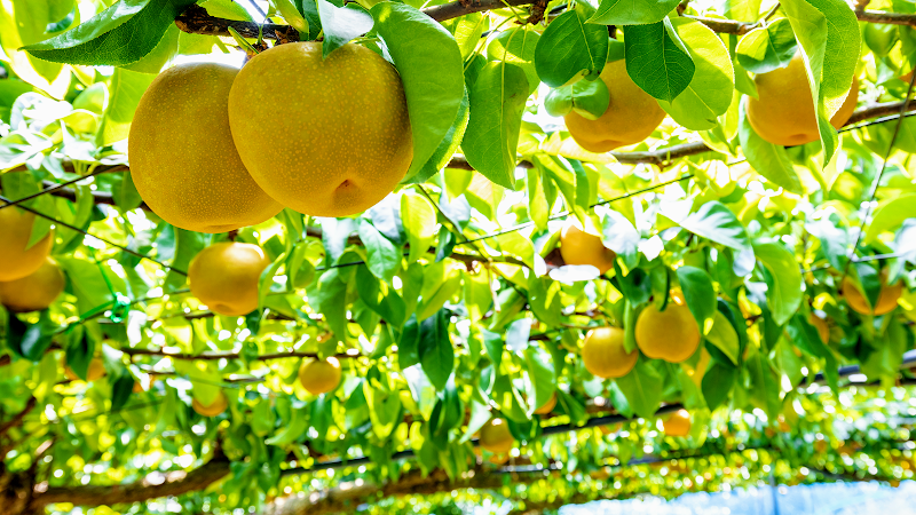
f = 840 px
Prompt: Order pixel [488, 144] and the large yellow pear near [321, 126] by distance to the camera: which is closest?
Response: large yellow pear near [321, 126]

Prompt: Less than 8 inches from the camera: is that where pixel [317, 105] is?
Response: No

Prompt: Tell me the distance between the camera and the green leaf near [496, 121]. (in inches)
Response: 22.1

Prompt: distance from camera to pixel [838, 72]? (in inches)
Response: 20.9

Prompt: depth from camera for pixel [155, 141]
(in inches)
Response: 20.1

Prompt: what is distance between the large yellow pear near [321, 126] and the green leaf near [496, 121]
(in inches)
Response: 5.1

